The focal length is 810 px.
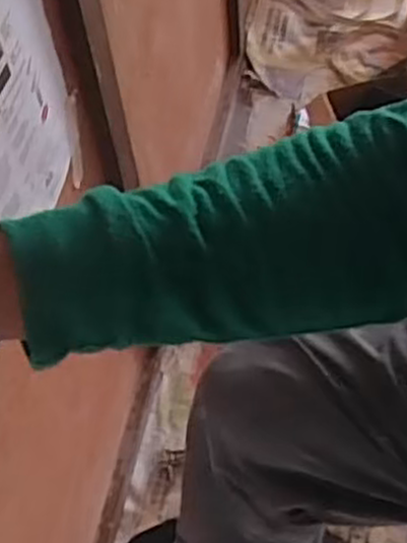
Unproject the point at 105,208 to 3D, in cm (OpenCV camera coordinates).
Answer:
(-4.2, -2.7, 34.8)

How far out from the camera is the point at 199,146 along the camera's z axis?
1.28 meters

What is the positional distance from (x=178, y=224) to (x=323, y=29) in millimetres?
1275

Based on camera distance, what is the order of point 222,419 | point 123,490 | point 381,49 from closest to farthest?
point 222,419
point 123,490
point 381,49

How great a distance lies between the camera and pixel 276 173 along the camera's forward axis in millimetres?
371

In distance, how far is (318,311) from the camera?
1.236 feet

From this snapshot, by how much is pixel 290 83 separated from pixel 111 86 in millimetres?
705

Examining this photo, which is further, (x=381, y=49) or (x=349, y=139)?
(x=381, y=49)

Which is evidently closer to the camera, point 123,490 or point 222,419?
point 222,419

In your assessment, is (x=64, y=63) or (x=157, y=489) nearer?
(x=64, y=63)

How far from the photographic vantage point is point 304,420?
2.041 feet

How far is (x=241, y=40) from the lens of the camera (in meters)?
1.52

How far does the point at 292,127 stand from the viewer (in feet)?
4.59

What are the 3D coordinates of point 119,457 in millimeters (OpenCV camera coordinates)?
(-111, 244, 1112)

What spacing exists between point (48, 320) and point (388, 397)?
0.32 m

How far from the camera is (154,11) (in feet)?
3.10

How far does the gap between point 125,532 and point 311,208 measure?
87.2 centimetres

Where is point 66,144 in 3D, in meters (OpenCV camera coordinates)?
(-0.124, -0.115, 0.733)

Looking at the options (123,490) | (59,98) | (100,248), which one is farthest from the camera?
(123,490)

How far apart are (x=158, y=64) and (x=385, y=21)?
0.67 m

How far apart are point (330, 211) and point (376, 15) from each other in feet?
4.18

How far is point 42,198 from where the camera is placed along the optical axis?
0.70 m

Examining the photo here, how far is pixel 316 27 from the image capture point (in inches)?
60.09
